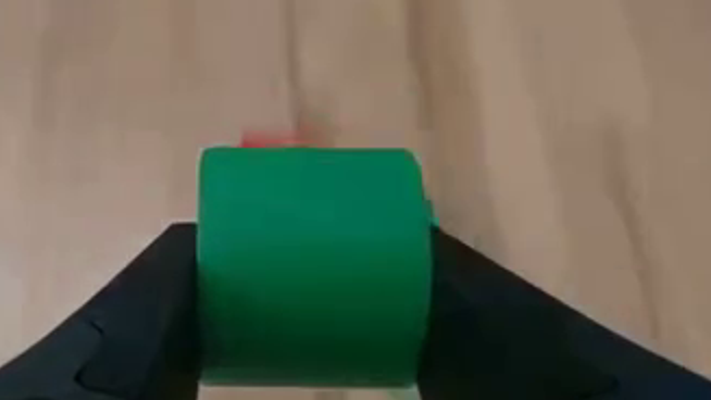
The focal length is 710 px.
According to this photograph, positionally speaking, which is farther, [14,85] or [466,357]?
[14,85]

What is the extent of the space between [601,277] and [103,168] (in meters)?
0.178

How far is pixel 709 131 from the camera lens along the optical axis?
0.293 m

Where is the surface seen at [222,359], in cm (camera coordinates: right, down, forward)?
(-1.8, 2.1, 9.3)

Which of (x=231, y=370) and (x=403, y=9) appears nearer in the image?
(x=231, y=370)

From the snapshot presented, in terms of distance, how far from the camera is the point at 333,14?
27.4 centimetres

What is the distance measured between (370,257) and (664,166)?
22.2 cm

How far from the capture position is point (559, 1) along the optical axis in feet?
0.978

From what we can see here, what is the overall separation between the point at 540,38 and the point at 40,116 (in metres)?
0.195

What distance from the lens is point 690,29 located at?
1.006 ft

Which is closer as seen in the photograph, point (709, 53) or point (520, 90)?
point (520, 90)

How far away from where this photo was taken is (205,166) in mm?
99

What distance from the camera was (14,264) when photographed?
0.722 ft

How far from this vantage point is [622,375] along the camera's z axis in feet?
0.225

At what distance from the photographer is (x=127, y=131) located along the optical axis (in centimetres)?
24.2

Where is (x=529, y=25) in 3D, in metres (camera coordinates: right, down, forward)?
(0.068, -0.070, 0.291)

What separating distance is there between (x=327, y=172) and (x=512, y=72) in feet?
0.652

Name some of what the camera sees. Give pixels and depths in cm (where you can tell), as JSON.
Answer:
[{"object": "red block", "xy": [270, 142]}, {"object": "green cylinder block", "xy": [312, 266], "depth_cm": 9.2}]
